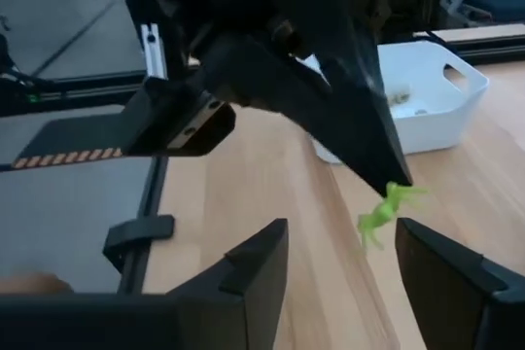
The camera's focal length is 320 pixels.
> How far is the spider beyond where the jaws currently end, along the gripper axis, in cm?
1cm
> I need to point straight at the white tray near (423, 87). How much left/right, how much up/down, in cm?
15cm to the right, 2cm up
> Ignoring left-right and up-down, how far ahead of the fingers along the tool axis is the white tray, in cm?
36cm
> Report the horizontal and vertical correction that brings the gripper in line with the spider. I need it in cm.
2cm to the right, 0cm up
